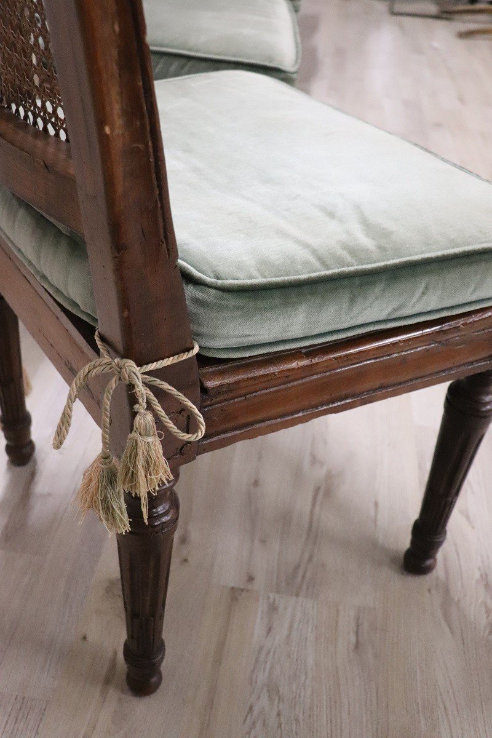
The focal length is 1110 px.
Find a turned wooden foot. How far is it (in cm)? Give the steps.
Pixel: (147, 585)
Edge pixels: (139, 694), (152, 495)
Size in pixels = √((152 − 139)² + (694 − 495)²) = 199 px
Actual size ≈ 23.0 cm
Distance = focal length × actual size / size in pixels = 1110 × 23.0 / 199 = 128.3 cm
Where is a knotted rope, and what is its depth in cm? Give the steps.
Pixel: (139, 443)
Edge pixels: (111, 531), (137, 366)
Size in pixels = √((137 − 111)² + (531 − 366)²) = 167 px
Actual size ≈ 16.6 cm
Distance = focal length × actual size / size in pixels = 1110 × 16.6 / 167 = 110.3 cm
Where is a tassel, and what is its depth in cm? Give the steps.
Pixel: (143, 462)
Edge pixels: (144, 410), (144, 521)
Size in pixels = 521 − 410 = 111 px
Actual size ≈ 10.8 cm
Distance = focal length × actual size / size in pixels = 1110 × 10.8 / 111 = 108.0 cm
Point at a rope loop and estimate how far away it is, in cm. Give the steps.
Pixel: (140, 392)
Edge pixels: (67, 396), (192, 402)
Size in pixels = √((192 − 67)² + (402 − 396)²) = 125 px
Actual size ≈ 12.1 cm
Distance = focal length × actual size / size in pixels = 1110 × 12.1 / 125 = 107.4 cm
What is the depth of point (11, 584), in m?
1.595
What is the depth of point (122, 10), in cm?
87.7
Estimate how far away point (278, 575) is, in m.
1.640
